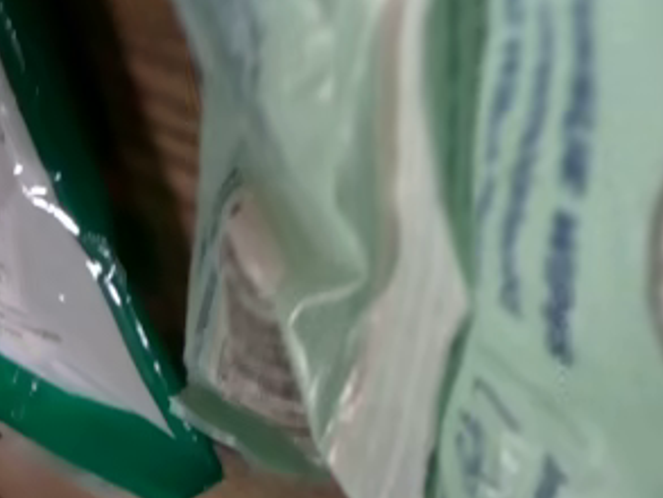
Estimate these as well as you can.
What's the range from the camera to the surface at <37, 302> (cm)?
14.6
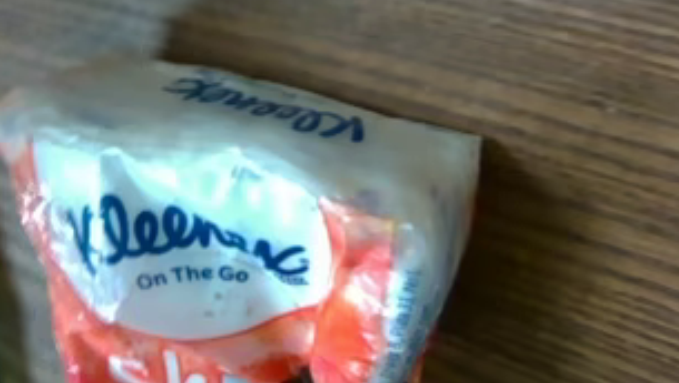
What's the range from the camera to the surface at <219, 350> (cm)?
8.3
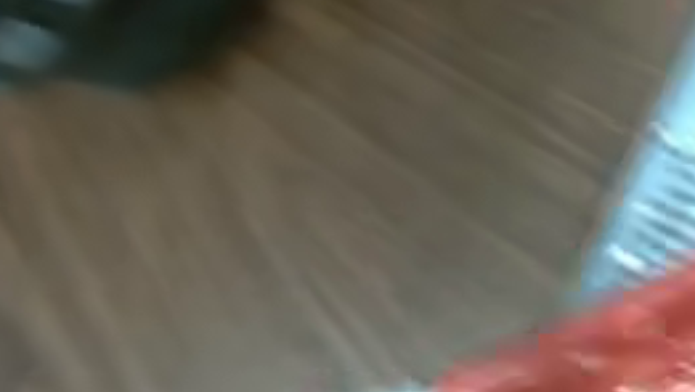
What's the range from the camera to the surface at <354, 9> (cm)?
25.0
